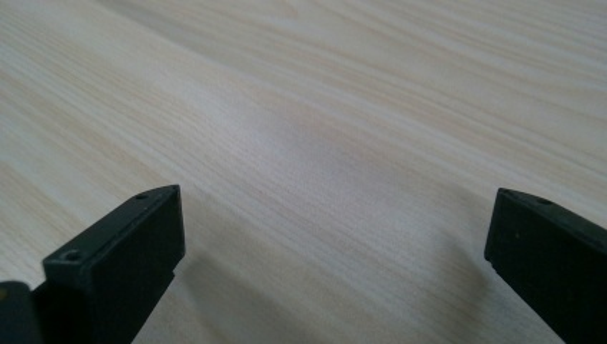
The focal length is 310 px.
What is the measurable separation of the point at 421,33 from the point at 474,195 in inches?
3.40

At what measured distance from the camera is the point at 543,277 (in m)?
0.07

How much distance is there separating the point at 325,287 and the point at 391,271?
22 millimetres

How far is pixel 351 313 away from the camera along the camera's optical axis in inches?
3.70

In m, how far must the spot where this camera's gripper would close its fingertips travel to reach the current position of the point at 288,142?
0.03

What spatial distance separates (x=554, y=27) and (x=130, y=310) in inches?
8.35

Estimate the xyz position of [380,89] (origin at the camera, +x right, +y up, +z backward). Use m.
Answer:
(0.033, 0.036, -0.135)

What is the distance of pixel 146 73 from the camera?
0.14 metres

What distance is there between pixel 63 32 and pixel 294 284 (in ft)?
0.53

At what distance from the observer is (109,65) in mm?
139

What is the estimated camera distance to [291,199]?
111 millimetres

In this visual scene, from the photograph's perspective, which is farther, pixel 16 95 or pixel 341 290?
pixel 16 95

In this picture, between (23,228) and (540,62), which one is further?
(540,62)

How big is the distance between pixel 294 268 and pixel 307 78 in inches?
3.20

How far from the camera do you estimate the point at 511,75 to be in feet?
0.46

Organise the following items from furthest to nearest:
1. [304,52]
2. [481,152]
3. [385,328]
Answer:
[304,52], [481,152], [385,328]

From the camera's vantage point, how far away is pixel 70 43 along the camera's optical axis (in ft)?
0.48

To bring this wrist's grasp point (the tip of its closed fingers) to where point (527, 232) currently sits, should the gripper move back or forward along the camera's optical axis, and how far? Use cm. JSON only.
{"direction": "back", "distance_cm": 3.9}

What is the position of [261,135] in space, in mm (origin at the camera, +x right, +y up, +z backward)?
(-16, 14, -123)

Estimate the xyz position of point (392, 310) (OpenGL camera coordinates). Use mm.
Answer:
(27, -42, -95)

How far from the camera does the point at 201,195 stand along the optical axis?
11.1cm

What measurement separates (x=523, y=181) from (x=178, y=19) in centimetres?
16.9

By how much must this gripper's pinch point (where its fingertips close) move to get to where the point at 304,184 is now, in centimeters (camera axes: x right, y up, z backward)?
(-0.8, 0.2, -0.1)

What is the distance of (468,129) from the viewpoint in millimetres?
126

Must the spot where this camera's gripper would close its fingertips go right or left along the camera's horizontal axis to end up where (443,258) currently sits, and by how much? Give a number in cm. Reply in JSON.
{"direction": "right", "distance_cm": 3.7}

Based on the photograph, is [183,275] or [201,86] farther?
[201,86]

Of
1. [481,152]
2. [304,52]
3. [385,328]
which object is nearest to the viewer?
[385,328]
